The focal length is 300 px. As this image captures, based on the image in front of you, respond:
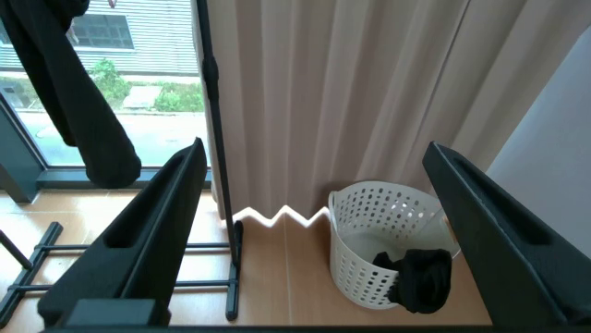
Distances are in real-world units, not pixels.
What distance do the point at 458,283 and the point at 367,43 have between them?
3.353 ft

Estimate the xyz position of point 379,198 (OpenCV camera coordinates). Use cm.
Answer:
(34.0, 12.5, 120.8)

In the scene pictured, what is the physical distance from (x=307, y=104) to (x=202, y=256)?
744mm

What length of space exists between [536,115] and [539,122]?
3.1cm

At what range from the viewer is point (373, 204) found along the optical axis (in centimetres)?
122.9

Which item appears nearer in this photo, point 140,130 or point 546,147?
point 546,147

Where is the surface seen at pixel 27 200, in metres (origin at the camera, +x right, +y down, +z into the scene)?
(-1.188, 0.145, 1.306)

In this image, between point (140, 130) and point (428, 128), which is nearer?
point (428, 128)

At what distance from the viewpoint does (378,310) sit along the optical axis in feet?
3.674

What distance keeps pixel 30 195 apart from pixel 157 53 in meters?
0.877

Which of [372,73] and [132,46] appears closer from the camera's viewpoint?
[372,73]

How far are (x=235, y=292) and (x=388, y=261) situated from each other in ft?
2.060

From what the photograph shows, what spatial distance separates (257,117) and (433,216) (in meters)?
0.741

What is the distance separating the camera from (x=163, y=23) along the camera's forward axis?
1.080 m

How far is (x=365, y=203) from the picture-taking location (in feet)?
4.004

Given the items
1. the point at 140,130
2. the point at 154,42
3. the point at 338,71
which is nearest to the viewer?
the point at 338,71

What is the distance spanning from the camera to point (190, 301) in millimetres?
1087

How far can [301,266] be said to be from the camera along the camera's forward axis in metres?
1.232

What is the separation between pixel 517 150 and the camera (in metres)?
1.127

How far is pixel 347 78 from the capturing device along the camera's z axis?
39.00 inches

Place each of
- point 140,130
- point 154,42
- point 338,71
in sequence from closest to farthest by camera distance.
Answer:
point 338,71 < point 154,42 < point 140,130

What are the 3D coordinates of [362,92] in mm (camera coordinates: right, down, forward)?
(228, -252, 1010)

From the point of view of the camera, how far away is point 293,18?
86.9 cm
